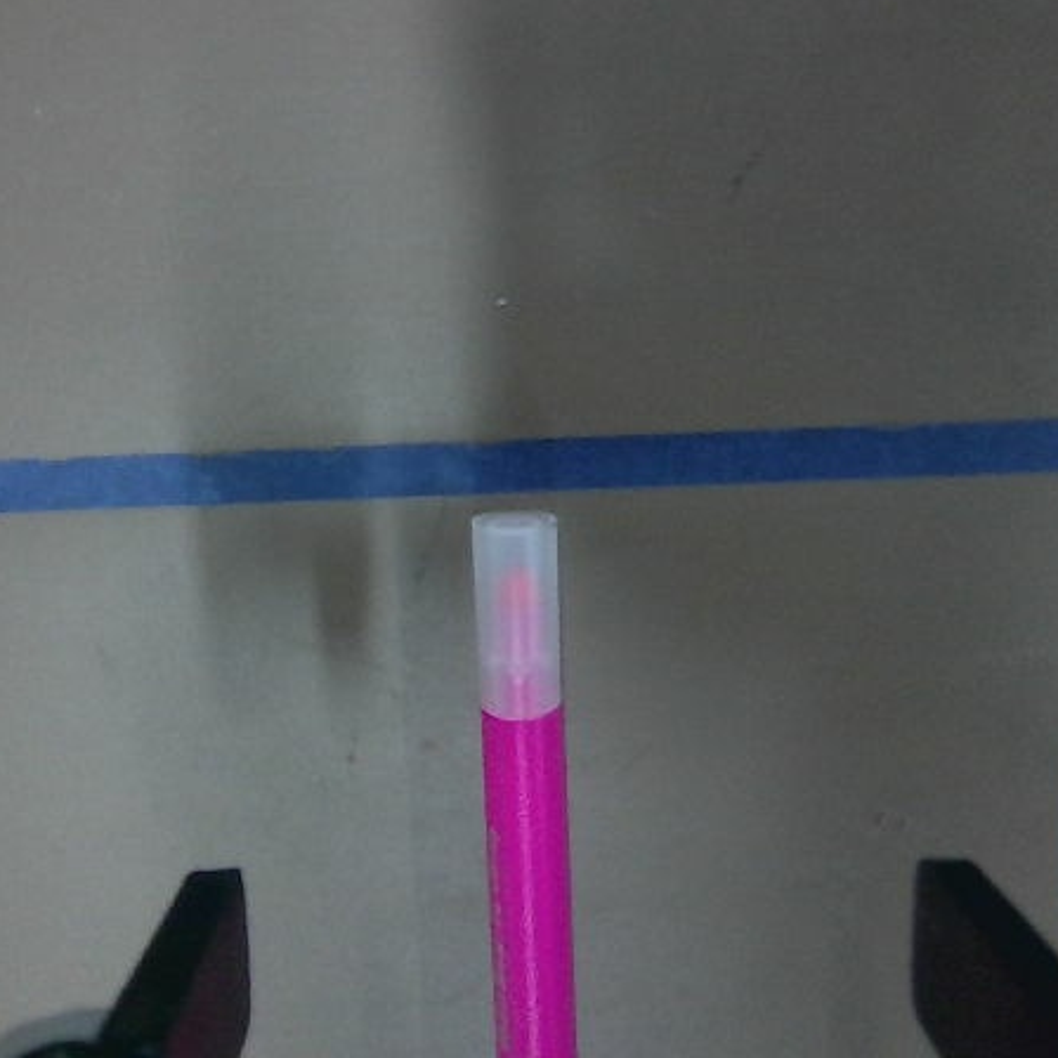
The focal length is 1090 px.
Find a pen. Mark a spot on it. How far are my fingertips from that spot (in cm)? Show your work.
Where the fingertips would meet: pixel (573, 888), depth ≈ 16.0 cm
Pen: pixel (511, 549), depth ≈ 19.6 cm
Forward = object depth - fingertip depth = 19.6 - 16.0 = 3.6 cm
Right of the fingertips ≈ -0.8 cm
Down from the fingertips ≈ -4.8 cm
Straight-line distance = √(forward² + right² + down²) = √(3.6² + (-0.8)² + (-4.8)²) = 6.1 cm
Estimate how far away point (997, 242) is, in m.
0.193
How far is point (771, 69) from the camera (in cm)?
18.9
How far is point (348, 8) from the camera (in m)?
0.187
